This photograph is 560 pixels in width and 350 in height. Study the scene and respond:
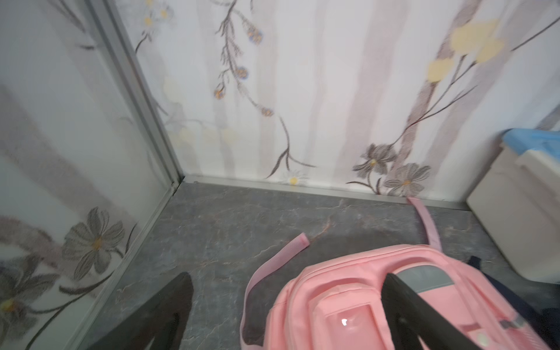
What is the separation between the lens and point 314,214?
42.0 centimetres

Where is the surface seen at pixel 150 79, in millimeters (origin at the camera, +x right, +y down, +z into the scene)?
(-256, -167, 371)

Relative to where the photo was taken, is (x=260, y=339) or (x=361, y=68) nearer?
(x=260, y=339)

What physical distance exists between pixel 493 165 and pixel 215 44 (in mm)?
585

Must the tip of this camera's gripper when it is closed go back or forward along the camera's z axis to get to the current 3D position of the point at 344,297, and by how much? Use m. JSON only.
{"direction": "forward", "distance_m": 0.148}

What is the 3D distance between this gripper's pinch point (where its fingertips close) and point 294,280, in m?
0.192

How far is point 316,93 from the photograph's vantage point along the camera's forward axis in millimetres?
362

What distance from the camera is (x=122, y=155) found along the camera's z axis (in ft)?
1.185

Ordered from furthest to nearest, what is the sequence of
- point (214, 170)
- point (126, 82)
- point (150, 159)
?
point (214, 170)
point (150, 159)
point (126, 82)

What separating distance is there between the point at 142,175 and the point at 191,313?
0.269 meters

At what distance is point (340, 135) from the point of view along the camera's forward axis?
40.8cm

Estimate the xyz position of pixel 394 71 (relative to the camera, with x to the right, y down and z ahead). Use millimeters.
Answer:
(185, -160, 330)

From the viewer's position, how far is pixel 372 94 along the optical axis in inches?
13.95

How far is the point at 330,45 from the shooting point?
315 mm

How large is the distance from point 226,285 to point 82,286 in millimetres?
218

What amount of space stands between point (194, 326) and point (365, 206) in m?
0.376

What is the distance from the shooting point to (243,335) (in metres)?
0.274

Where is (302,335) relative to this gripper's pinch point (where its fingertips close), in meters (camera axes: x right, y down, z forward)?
(0.020, 0.121, 0.126)

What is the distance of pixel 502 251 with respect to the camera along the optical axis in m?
0.374

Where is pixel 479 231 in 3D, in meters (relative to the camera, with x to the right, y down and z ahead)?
(0.404, 0.113, 0.407)

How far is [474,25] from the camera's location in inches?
11.30

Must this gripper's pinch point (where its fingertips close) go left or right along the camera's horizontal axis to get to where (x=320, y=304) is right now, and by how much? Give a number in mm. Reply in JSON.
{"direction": "right", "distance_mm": 43}

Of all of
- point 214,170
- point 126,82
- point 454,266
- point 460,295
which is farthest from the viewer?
point 214,170

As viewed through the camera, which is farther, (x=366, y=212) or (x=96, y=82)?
(x=366, y=212)

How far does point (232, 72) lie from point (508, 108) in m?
0.501

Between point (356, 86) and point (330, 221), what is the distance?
0.248 meters

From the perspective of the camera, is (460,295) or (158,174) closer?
(460,295)
